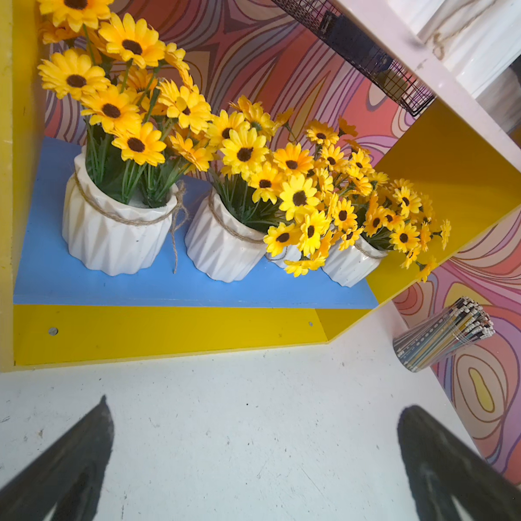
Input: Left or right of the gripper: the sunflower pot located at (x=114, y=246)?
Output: Left
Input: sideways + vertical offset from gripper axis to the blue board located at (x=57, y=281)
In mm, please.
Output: 165 millimetres left, 40 millimetres down
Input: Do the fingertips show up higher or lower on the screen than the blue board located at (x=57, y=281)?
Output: Lower
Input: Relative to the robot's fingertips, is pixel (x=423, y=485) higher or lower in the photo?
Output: Lower
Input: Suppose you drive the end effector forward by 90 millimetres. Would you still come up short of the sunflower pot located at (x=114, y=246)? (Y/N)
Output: Y
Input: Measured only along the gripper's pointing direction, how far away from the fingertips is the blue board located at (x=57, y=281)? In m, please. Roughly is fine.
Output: 0.15 metres
